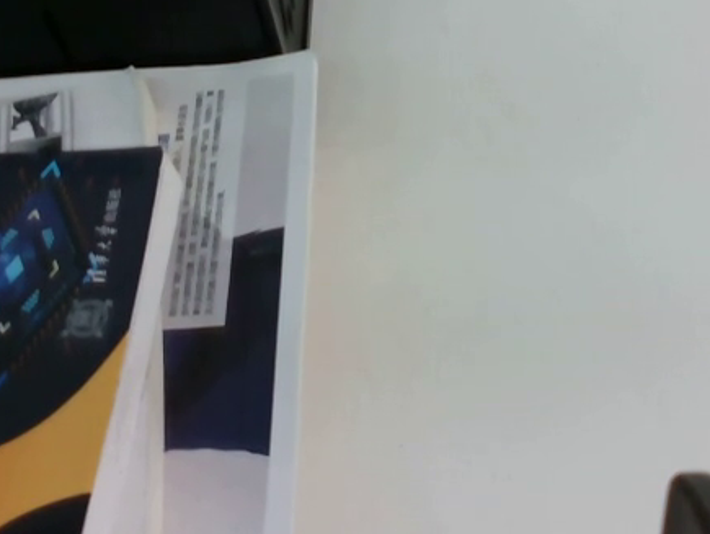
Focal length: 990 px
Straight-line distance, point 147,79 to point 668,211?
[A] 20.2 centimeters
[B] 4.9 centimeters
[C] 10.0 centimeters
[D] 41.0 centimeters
A
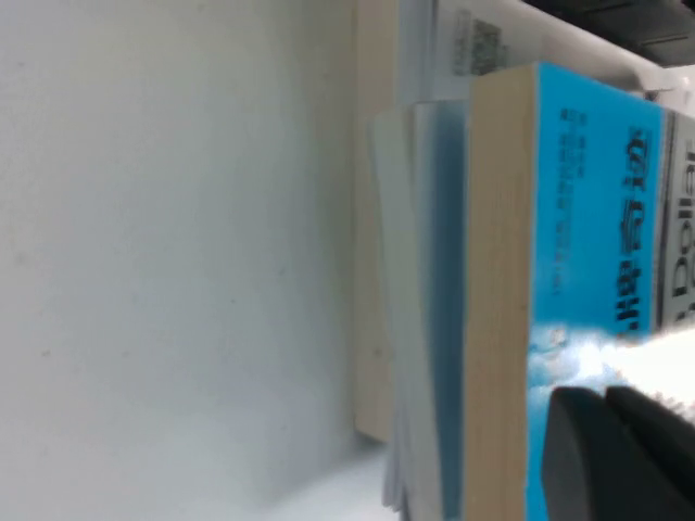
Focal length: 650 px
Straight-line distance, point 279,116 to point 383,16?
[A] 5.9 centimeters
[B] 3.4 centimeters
A
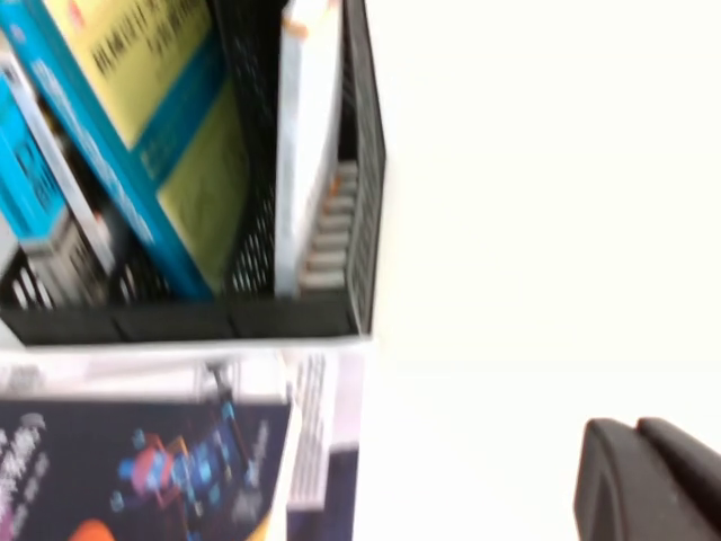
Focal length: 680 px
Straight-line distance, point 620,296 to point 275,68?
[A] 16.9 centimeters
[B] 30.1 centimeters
B
